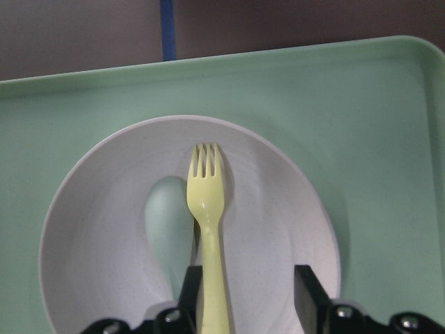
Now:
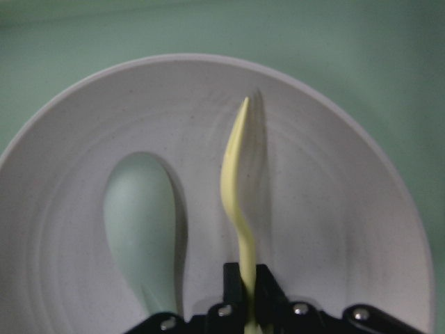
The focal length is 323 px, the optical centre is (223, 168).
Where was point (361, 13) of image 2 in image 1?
[292, 83]
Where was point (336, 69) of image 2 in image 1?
[278, 119]
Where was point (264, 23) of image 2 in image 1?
[230, 90]
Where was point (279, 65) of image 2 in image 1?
[241, 117]
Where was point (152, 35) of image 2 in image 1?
[157, 99]
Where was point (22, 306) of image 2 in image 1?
[71, 284]
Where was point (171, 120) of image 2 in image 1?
[171, 155]
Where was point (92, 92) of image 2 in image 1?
[120, 139]
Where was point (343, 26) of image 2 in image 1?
[281, 92]
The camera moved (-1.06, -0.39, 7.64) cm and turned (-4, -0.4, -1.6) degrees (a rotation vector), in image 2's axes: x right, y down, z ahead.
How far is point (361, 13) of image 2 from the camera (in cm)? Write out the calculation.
Match in image 1: (292, 83)
Lens distortion: small
Corrected for the turn = (292, 83) rotated by (4, 0.4, 1.6) degrees = (299, 60)
Parallax in x = 299 - 361 = -62 px
Pixels from centre = 299 - 223 = 76 px
Depth = (focal length × move right - pixels from centre × move ahead) / parallax = (323 × (-1.06) - 76 × 7.64) / (-62) = (-342.38 - 580.64) / (-62) = -923.02 / (-62) = 14.9 cm
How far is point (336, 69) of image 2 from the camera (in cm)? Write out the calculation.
Match in image 1: (278, 119)
Lens distortion: small
Corrected for the turn = (278, 119) rotated by (4, 0.4, 1.6) degrees = (283, 97)
Parallax in x = 283 - 336 = -53 px
Pixels from centre = 283 - 223 = 60 px
Depth = (focal length × move right - pixels from centre × move ahead) / parallax = (323 × (-1.06) - 60 × 7.64) / (-53) = (-342.38 - 458.4) / (-53) = -800.78 / (-53) = 15.1 cm
